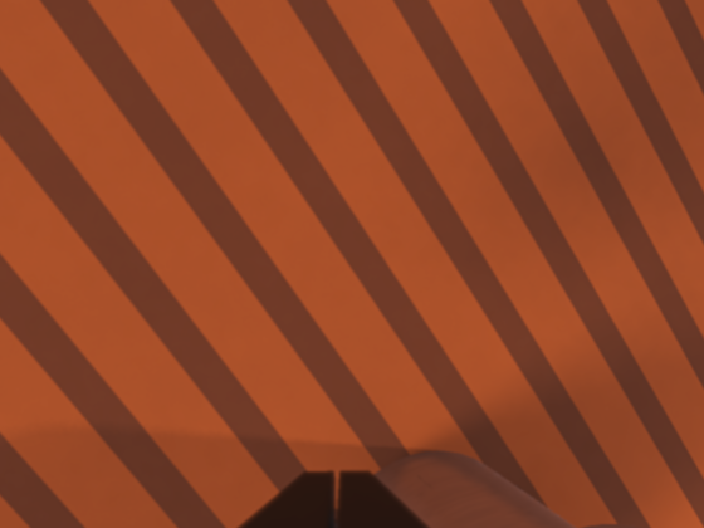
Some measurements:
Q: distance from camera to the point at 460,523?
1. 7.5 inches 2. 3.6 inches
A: 1.
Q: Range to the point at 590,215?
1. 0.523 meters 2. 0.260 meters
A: 2.
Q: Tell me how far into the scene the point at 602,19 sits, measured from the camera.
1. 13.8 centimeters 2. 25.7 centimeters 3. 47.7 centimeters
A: 2.
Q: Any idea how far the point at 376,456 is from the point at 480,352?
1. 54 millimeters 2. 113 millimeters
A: 1.
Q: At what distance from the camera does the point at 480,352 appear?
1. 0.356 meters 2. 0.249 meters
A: 2.
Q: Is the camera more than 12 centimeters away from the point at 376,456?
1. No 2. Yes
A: 2.
